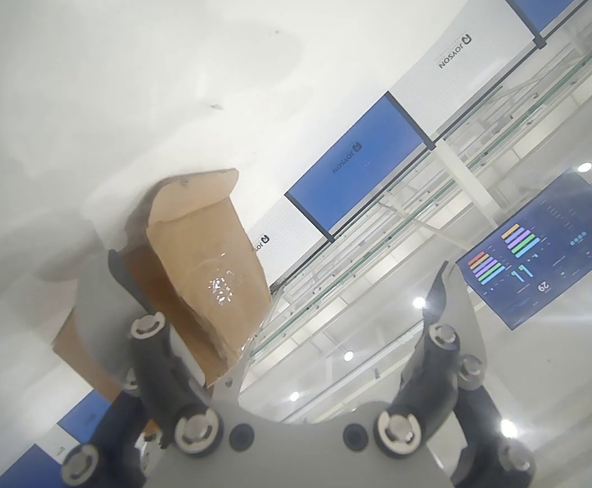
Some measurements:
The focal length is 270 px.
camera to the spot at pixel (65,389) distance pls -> ~0.31 metres
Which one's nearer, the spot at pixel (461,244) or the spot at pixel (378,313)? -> the spot at pixel (461,244)
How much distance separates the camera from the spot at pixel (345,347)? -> ~4.83 metres
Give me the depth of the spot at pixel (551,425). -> ~3.29 metres
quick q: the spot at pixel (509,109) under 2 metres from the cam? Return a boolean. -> false
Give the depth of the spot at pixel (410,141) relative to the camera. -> ~2.84 metres
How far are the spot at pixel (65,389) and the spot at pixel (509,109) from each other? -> ~4.58 metres
